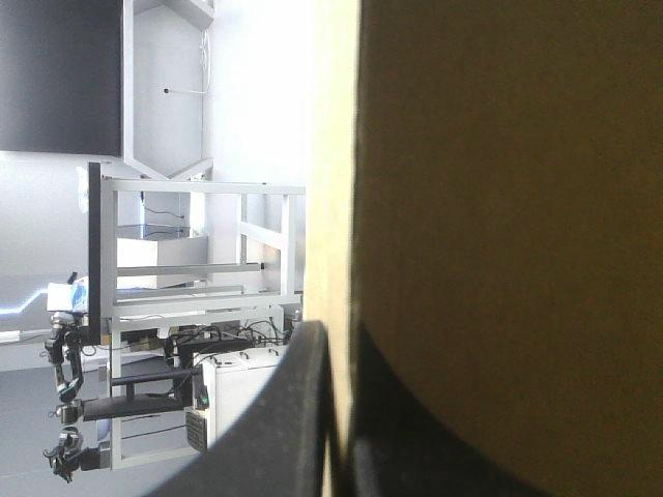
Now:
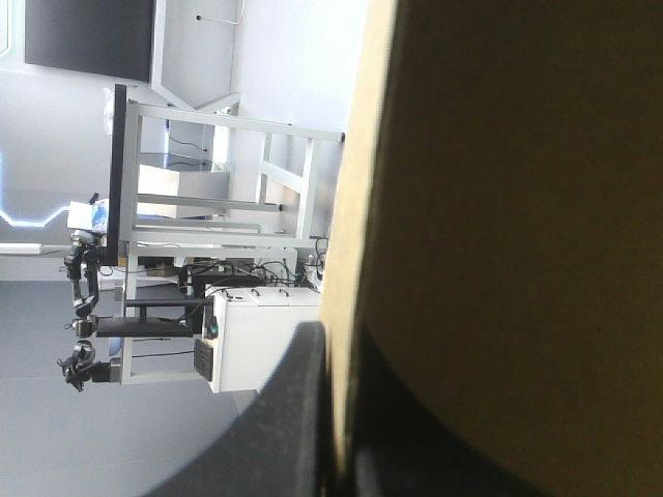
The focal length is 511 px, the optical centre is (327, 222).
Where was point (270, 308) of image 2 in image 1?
[261, 369]
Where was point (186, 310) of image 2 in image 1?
[175, 382]
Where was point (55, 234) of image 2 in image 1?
[34, 319]
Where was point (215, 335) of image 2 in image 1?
[207, 405]
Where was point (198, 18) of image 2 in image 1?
[165, 91]
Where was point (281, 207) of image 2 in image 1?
[263, 265]
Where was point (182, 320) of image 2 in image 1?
[171, 393]
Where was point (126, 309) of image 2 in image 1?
[112, 388]
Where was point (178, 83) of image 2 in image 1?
[150, 154]
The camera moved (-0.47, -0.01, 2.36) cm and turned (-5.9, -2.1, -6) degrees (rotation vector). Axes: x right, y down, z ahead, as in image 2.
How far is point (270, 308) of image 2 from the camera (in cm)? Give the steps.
Same point in image 1: (261, 369)
Lens distortion: small
Without the rotation = (261, 369) rotated by (5.9, 2.1, 6) degrees = (269, 307)
Shift in x = 269 - 270 = -1 px, too small to triangulate
Depth by eye: about 260.8 cm
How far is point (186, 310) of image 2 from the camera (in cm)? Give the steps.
Same point in image 1: (175, 382)
Lens distortion: small
Without the rotation = (175, 382) rotated by (5.9, 2.1, 6) degrees = (186, 310)
Shift in x = 186 - 186 = 0 px, too small to triangulate
Depth by eye: about 288.5 cm
